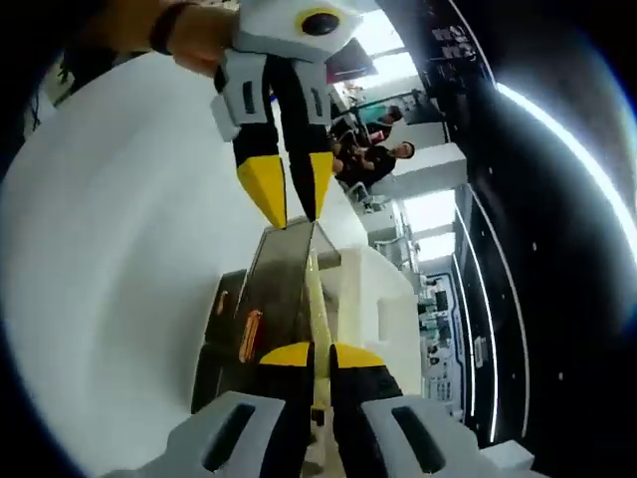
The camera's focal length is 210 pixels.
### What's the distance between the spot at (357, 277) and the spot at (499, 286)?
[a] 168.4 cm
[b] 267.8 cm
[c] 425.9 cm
c

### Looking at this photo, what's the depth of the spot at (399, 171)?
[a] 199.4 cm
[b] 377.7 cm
b

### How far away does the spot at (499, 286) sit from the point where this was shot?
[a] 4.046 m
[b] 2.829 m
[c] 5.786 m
b

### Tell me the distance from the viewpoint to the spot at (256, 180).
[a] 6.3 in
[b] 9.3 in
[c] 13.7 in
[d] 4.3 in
d

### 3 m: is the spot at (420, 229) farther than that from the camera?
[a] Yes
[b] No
a

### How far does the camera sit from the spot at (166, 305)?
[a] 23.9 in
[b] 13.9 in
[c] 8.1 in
c

